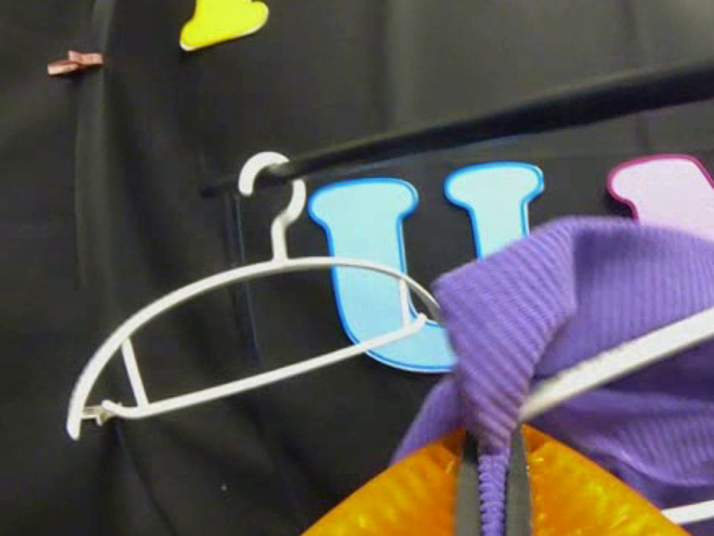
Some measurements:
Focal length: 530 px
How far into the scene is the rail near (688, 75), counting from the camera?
around 6 inches
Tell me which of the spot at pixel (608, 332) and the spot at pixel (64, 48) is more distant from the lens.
the spot at pixel (64, 48)
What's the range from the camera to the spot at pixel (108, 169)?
around 35 inches
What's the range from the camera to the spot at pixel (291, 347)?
around 32 inches
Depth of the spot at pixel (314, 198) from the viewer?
around 29 inches
